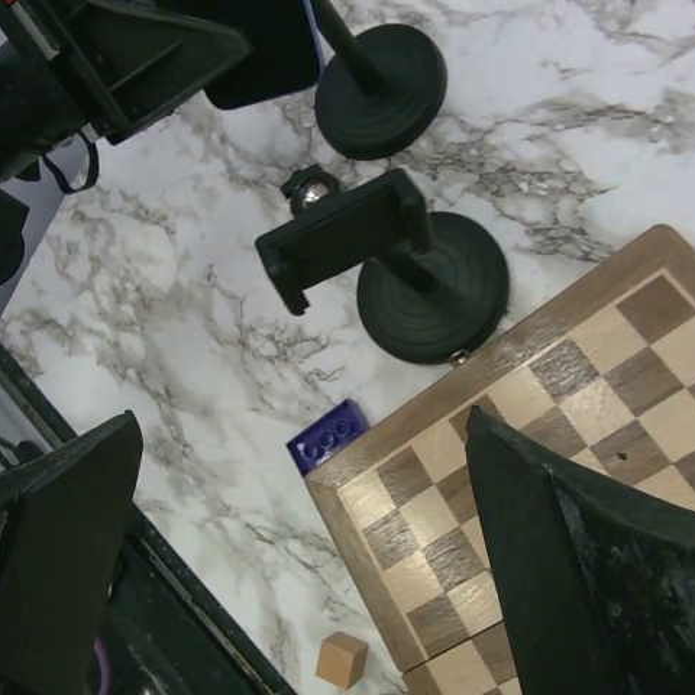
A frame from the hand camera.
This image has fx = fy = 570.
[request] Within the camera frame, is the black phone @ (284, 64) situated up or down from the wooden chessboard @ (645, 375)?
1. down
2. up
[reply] 2
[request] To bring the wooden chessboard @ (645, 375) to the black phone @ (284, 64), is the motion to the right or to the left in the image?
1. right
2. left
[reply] 2
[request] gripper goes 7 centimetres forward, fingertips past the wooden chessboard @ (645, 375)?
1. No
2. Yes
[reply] 1
